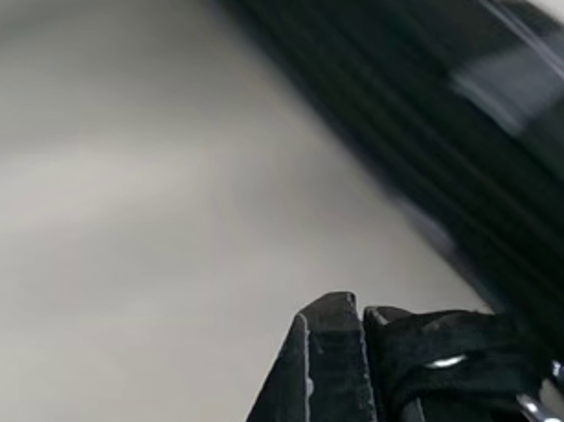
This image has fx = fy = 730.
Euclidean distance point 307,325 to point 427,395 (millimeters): 14
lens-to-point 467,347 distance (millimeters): 71
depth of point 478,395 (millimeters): 68
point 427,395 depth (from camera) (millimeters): 69
